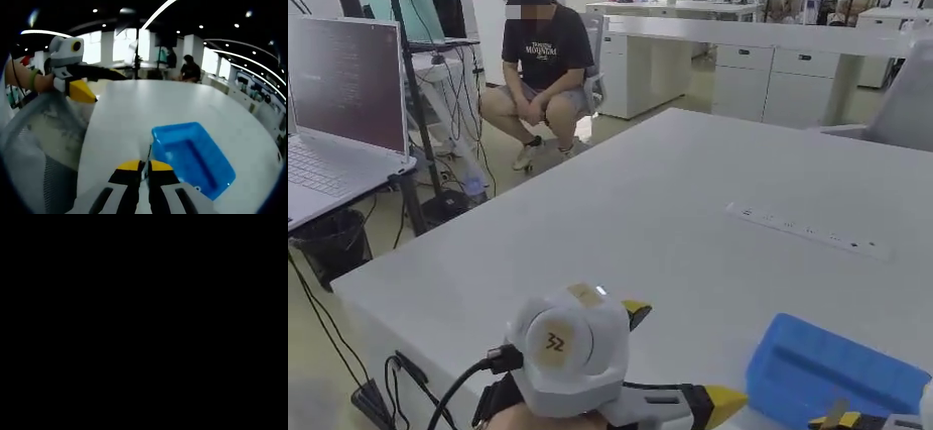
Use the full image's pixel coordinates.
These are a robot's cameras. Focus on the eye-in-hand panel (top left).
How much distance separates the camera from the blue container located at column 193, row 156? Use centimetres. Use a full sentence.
The distance from the camera to the blue container located at column 193, row 156 is 18.3 cm.
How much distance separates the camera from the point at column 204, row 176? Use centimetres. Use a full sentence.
The distance from the camera to the point at column 204, row 176 is 13.6 cm.
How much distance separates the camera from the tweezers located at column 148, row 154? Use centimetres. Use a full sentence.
The distance from the camera to the tweezers located at column 148, row 154 is 18.8 cm.
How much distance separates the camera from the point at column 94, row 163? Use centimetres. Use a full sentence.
The distance from the camera to the point at column 94, row 163 is 15.9 cm.
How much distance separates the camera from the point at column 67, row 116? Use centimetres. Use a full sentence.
The distance from the camera to the point at column 67, row 116 is 19.1 cm.
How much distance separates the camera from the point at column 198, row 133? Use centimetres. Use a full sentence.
The distance from the camera to the point at column 198, row 133 is 19.7 cm.
